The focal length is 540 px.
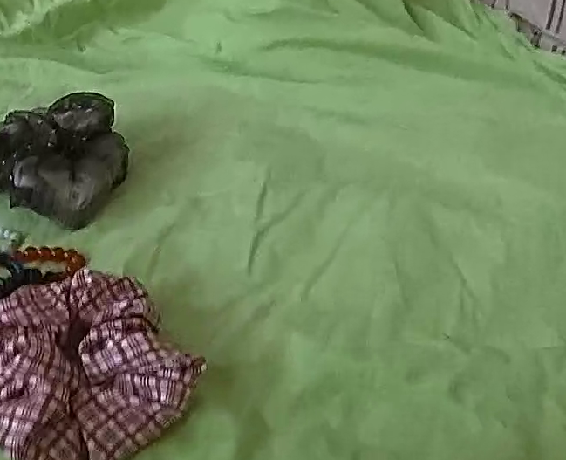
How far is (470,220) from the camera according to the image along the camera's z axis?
284 millimetres

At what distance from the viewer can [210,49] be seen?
1.509 ft

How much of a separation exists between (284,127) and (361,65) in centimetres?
10.8

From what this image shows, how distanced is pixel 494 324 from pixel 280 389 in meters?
0.104

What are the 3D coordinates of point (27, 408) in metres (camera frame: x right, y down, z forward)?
(-0.079, 0.055, 0.147)

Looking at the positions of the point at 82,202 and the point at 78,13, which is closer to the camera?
the point at 82,202

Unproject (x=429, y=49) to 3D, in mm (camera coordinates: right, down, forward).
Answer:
(127, -153, 423)

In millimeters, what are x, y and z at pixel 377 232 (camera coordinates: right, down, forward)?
(48, 0, 273)

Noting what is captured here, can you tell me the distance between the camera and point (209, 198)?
29.7 cm

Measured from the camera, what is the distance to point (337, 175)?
12.46 inches

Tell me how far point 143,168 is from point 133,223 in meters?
0.059

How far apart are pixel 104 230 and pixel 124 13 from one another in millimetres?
310

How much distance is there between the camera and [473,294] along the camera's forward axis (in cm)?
24.1

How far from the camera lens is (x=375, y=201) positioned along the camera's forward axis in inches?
11.62

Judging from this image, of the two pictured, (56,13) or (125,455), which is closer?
(125,455)

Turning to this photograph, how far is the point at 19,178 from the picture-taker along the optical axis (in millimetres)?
270

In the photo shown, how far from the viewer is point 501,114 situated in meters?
0.376

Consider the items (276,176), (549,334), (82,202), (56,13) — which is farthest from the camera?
(56,13)

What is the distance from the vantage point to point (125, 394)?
0.169 m

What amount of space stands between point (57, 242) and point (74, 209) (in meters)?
0.021

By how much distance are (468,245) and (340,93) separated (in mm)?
176

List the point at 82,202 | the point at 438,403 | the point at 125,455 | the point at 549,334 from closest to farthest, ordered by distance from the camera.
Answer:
the point at 125,455
the point at 438,403
the point at 549,334
the point at 82,202
